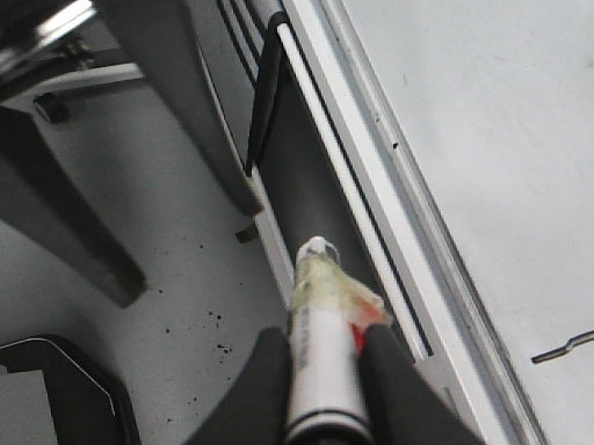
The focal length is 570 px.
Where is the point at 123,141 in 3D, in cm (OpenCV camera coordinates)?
(-36.9, -17.2, 124.0)

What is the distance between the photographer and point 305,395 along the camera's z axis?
8.5cm

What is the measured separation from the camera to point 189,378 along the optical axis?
41.87 inches

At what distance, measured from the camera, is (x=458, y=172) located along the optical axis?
0.900ft

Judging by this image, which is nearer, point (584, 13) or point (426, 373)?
point (584, 13)

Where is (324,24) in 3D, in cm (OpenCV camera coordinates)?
(2.0, -14.1, 40.6)

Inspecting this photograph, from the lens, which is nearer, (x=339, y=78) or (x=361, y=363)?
(x=361, y=363)

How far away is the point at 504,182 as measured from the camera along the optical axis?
0.243 meters

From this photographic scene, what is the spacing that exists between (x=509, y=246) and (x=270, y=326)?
90.9 cm

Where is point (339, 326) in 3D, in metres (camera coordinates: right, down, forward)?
(0.008, 0.020, 0.109)

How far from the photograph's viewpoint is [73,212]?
0.544 ft

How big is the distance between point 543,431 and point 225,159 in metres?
0.205

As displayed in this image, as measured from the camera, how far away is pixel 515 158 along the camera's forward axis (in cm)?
23.3

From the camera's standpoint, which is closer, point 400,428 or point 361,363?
point 400,428

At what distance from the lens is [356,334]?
0.109 m

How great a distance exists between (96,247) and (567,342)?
0.186 meters

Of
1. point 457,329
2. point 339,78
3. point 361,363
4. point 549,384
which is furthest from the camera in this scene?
point 339,78

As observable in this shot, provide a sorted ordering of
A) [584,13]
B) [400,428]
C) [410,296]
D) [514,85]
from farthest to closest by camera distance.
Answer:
[410,296] → [514,85] → [584,13] → [400,428]

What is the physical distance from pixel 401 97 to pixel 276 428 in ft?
0.843

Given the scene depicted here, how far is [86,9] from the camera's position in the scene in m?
0.160

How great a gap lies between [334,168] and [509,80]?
0.229m

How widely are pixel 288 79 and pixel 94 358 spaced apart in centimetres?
74.4

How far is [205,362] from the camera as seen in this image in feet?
3.545
